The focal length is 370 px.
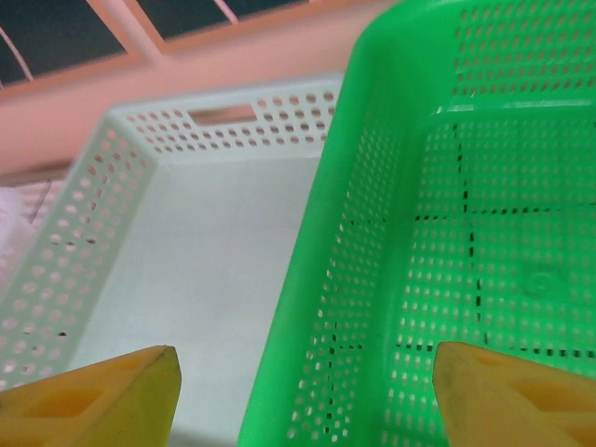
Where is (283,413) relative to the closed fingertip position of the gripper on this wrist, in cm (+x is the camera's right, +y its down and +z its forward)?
(-0.8, 4.8, 7.0)

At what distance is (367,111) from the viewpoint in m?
0.249

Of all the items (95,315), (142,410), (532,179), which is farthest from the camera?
(95,315)

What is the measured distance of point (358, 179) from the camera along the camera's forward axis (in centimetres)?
23.6

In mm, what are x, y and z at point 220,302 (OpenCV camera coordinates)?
(-65, 63, 310)

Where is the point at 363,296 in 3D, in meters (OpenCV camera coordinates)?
(0.043, 0.045, 0.237)

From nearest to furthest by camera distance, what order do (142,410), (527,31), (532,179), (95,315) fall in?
(142,410) < (527,31) < (532,179) < (95,315)

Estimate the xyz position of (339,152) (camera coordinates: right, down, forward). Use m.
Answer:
(0.026, -0.046, 0.226)

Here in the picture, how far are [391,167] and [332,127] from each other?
0.220 feet

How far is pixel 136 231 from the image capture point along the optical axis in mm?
383

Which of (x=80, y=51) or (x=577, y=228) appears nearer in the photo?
(x=577, y=228)

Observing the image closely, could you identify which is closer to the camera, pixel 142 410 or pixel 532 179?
pixel 142 410

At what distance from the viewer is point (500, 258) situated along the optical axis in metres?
0.252

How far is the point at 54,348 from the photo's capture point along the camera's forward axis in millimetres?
317

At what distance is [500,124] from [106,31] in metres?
0.350

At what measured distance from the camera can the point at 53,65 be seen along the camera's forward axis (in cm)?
36.7

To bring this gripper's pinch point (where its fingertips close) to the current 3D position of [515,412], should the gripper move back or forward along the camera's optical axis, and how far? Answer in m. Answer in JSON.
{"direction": "back", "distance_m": 0.033}

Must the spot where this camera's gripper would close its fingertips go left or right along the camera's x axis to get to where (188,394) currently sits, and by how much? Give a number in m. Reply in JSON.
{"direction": "left", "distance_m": 0.086}

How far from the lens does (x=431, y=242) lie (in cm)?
27.4

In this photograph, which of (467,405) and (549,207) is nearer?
(467,405)

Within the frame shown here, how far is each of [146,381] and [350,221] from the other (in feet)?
0.546

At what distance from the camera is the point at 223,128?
346 millimetres

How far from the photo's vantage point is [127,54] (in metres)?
0.346

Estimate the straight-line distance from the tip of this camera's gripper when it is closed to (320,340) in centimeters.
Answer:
10.3

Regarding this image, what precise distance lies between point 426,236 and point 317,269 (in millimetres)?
122

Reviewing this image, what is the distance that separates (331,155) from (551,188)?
16.8 cm

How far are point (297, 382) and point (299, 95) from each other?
0.219m
